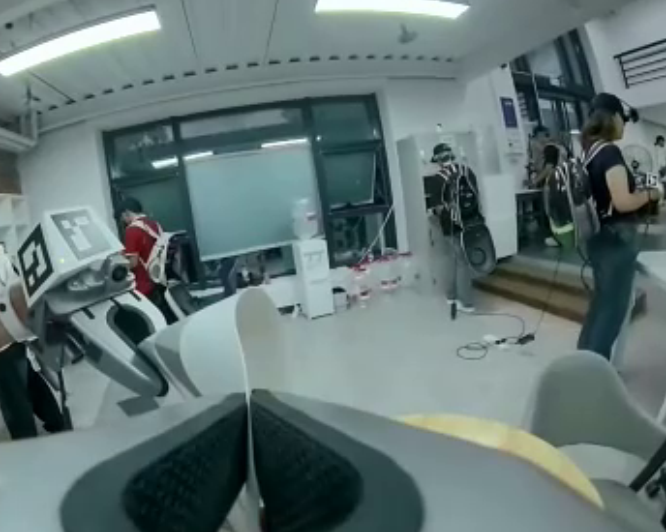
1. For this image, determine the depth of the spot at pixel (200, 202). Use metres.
3.20 m
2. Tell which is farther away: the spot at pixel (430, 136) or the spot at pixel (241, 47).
the spot at pixel (430, 136)
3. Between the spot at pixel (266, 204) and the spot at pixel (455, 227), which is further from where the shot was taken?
the spot at pixel (266, 204)
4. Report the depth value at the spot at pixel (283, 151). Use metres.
3.45 m
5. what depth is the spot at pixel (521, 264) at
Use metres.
3.54 m
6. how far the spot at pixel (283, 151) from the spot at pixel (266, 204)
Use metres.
0.70 m
